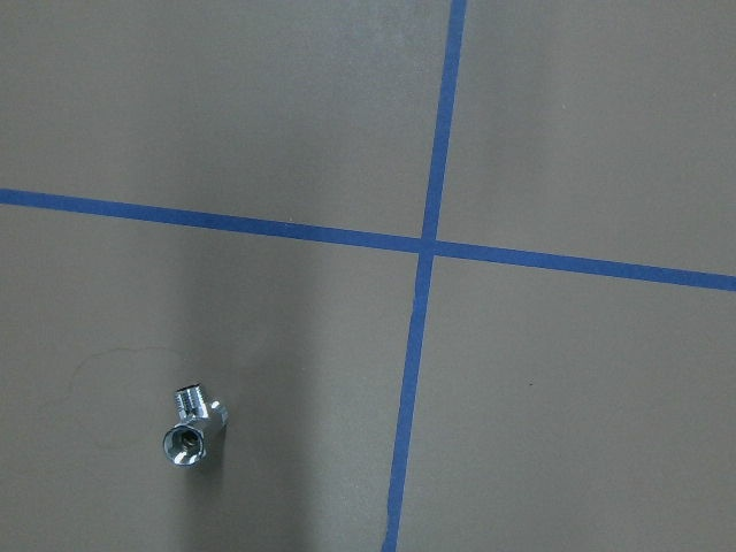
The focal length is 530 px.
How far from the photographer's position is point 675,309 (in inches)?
14.10

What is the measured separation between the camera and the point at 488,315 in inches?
14.12

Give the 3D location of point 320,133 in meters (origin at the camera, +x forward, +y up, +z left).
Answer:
(0.354, 0.094, 0.032)

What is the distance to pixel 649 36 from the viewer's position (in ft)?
1.149

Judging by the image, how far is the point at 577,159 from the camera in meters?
0.354

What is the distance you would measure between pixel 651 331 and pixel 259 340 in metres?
0.266

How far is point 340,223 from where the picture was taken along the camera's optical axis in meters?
0.357

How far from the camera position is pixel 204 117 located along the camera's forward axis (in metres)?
0.354

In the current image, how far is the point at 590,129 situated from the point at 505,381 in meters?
0.178

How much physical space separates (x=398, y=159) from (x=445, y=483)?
0.732 feet

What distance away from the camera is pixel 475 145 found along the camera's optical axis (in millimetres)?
354

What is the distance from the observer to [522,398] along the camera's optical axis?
1.184 feet

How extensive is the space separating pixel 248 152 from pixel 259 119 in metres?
0.023

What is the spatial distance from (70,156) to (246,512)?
0.269 metres

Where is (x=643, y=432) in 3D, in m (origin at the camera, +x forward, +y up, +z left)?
(0.362, -0.109, -0.188)

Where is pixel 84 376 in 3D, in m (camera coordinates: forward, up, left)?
(0.361, -0.070, 0.193)

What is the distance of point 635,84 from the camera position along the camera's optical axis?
0.352 m

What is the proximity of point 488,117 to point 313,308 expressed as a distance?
173mm
